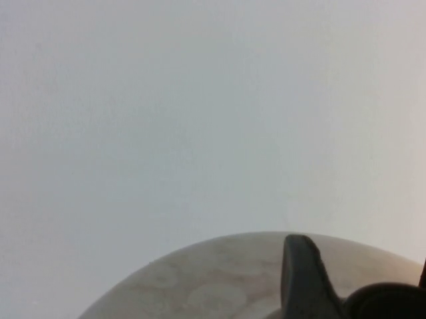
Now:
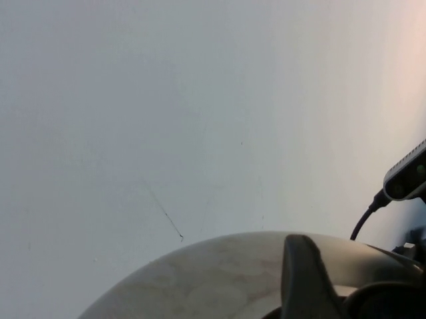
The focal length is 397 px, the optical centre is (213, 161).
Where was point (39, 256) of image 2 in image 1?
[170, 243]
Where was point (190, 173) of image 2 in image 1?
[311, 182]
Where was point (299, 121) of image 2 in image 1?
out of view
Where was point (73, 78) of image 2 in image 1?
[218, 85]
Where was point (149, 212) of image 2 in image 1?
[267, 216]
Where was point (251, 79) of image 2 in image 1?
[386, 92]
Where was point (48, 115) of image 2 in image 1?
[193, 117]
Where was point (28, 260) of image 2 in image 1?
[161, 246]
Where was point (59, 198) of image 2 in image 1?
[192, 193]
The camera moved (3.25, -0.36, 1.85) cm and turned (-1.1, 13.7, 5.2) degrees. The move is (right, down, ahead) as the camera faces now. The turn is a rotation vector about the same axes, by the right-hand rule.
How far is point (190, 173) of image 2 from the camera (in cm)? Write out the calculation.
Match in image 1: (311, 182)
Lens distortion: small
Corrected for the turn = (311, 182) rotated by (1.1, -13.7, -5.2) degrees = (215, 169)
Disparity in x = 215 − 190 = 25 px
Pixels from centre = 215 − 213 = 2 px
Depth = (focal length × move right − pixels from centre × move ahead) ÷ disparity = (397 × 3.25 − 2 × 1.85) ÷ 25 = (1290.25 − 3.7) ÷ 25 = 1286.55 ÷ 25 = 51.5 cm
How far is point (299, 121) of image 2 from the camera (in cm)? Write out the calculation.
Match in image 1: out of view, so can't triangulate
Depth by eye ≈ 60.6 cm
